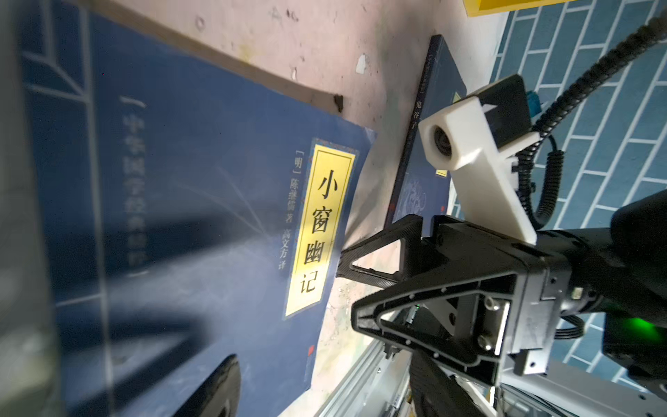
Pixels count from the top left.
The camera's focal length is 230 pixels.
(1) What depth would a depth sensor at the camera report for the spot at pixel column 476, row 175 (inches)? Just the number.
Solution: 5.1
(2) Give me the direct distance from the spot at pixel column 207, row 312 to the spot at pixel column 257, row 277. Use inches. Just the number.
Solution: 1.0
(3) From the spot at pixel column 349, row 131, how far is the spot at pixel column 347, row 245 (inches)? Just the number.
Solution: 3.4
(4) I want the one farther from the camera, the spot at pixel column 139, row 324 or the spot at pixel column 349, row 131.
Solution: spot at pixel column 349, row 131
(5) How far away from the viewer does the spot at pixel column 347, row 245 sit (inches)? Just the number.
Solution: 7.6
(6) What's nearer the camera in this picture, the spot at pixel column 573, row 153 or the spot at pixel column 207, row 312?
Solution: spot at pixel column 207, row 312
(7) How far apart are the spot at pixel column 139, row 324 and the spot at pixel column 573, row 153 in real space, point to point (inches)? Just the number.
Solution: 30.3
